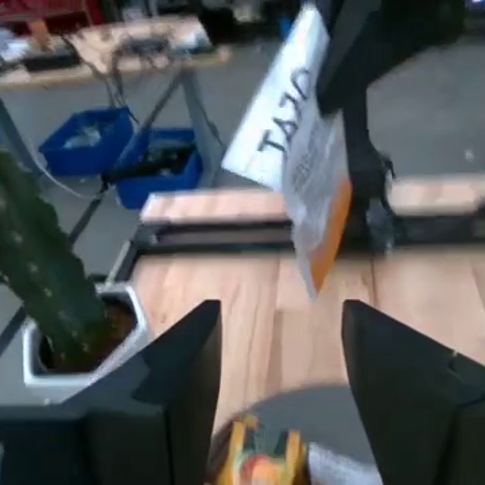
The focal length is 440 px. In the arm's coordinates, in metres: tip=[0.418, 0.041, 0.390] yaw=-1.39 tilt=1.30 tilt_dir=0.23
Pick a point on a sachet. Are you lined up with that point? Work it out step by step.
Sachet: at (307, 160)
Spot straight below the gripper: below the image
Gap right in the image ≈ 0.014 m
Gap up in the image ≈ 0.058 m
Image right, in the arm's axes = (cos(yaw), sin(yaw)) = (cos(-1.39), sin(-1.39)) = (0.180, -0.984)
Image up, in the arm's axes = (-sin(yaw), cos(yaw)) = (0.984, 0.180)
Move = gap right · image right + gap up · image up = 0.014 · (0.180, -0.984) + 0.058 · (0.984, 0.180) = (0.060, -0.003) m
New position = tip + move = (0.418, 0.041) + (0.060, -0.003) = (0.478, 0.038) m
Length of the move = √(0.060² + (-0.003)²) = 0.060 m
Lined up (within 0.02 m)? 0.060 ≥ 0.02, so no
